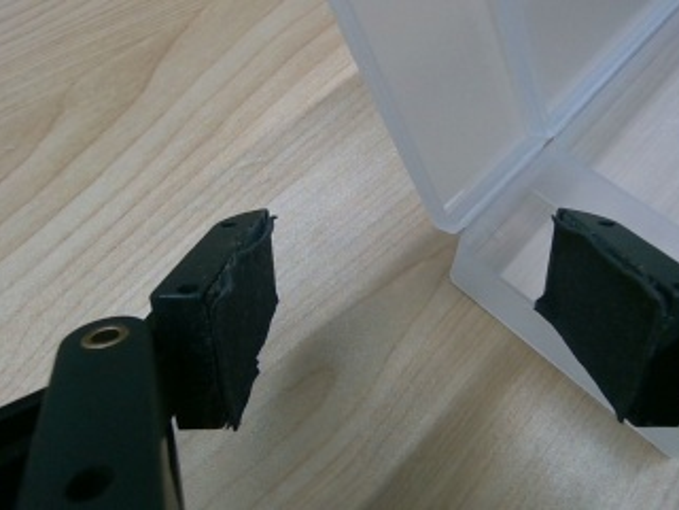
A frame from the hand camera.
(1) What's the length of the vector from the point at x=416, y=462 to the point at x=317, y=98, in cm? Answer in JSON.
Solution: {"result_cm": 12}
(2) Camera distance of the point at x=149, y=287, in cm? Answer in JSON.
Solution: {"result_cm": 13}
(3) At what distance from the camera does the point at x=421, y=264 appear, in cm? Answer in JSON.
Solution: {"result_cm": 13}
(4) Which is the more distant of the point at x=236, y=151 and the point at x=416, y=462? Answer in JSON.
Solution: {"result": "point at x=236, y=151"}
